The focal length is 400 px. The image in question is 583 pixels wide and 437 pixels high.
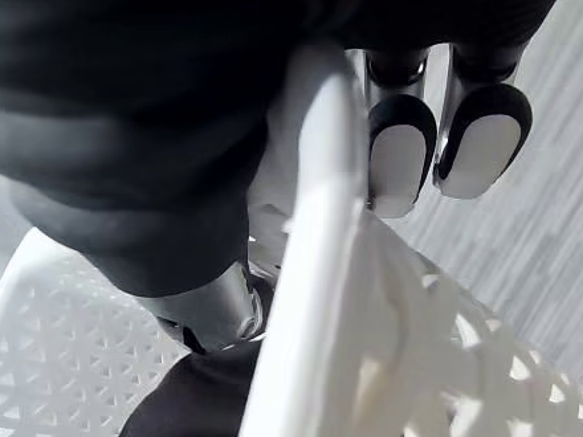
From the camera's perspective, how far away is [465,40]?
0.251 feet

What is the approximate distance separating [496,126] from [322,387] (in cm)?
8.8

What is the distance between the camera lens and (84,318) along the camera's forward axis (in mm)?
212

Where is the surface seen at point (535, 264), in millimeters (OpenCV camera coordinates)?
(571, 105, 871)

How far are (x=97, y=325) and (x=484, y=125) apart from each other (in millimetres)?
204

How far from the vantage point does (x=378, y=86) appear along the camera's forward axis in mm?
103

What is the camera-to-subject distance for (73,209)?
0.198 ft

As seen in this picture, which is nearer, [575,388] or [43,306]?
[575,388]

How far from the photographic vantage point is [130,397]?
21.9cm

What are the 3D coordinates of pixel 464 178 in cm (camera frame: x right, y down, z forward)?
(5.3, -1.3, 12.0)

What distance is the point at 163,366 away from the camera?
0.23 metres

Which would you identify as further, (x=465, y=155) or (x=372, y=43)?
(x=465, y=155)

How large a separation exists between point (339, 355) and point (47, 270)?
0.656 feet

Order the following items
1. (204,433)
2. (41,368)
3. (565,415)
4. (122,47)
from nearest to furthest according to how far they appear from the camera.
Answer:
1. (122,47)
2. (565,415)
3. (204,433)
4. (41,368)

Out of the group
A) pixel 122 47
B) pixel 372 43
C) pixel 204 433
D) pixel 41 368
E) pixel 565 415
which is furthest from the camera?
pixel 41 368

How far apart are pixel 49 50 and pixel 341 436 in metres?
0.06

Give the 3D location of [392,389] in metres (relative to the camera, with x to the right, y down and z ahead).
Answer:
(0.015, 0.026, 0.057)

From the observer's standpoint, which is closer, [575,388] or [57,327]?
[575,388]

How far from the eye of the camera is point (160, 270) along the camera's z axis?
0.07 m

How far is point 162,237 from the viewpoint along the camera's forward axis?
0.06 meters

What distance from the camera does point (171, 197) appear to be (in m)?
0.06

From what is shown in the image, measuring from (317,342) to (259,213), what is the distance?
3.7 centimetres

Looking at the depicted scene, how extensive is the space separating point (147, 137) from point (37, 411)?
20.7 cm
